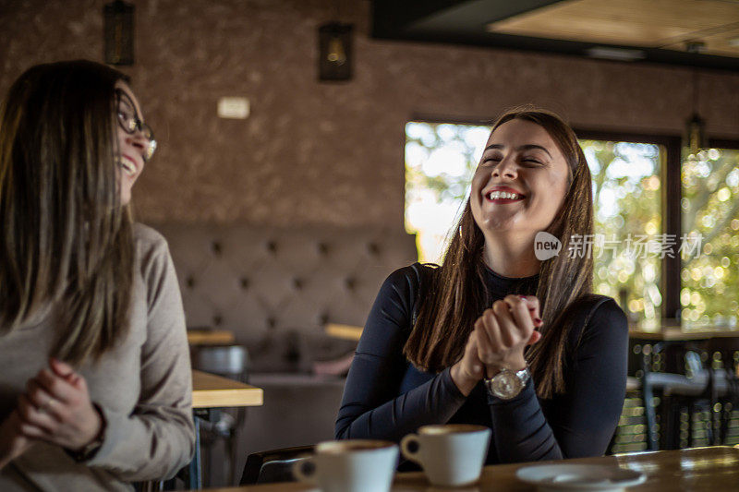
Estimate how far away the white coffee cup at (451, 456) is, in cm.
98.7
